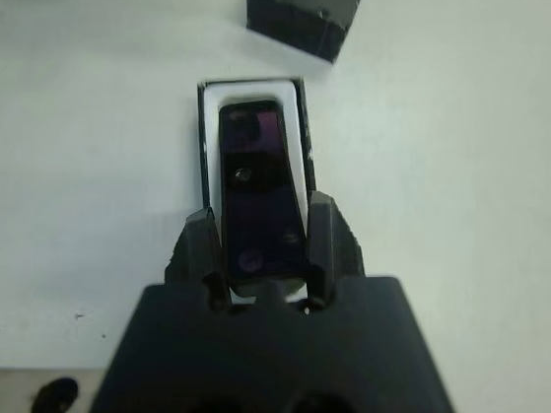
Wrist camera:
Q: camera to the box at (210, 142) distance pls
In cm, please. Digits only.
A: 12.5
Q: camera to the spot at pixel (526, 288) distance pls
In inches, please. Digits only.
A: 6.1
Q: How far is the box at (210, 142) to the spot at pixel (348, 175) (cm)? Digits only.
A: 7.5
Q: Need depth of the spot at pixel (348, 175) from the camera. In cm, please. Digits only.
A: 15.8
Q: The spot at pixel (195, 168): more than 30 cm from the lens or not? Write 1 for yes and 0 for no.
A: 0
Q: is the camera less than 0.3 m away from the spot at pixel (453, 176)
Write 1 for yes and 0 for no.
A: 1
